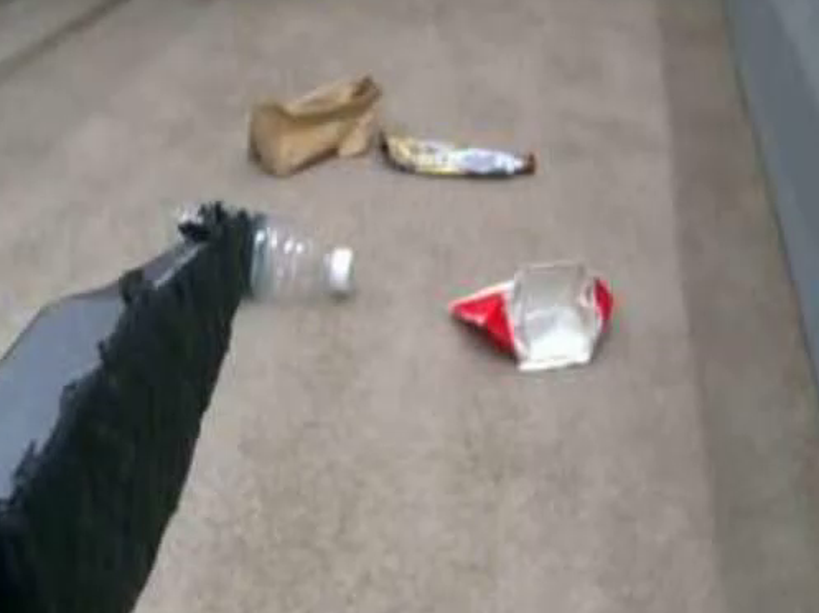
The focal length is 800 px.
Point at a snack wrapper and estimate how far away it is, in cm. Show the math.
Location: (544, 317)
Endpoints: (472, 326), (612, 308)
Size in the image = √((612 − 472)² + (326 − 308)²) = 141 px
Real size ≈ 14.2 cm
Distance = focal length × real size / size in the image = 800 × 14.2 / 141 = 80.6 cm
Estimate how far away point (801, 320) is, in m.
0.853
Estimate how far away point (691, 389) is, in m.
0.759
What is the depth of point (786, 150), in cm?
94.5
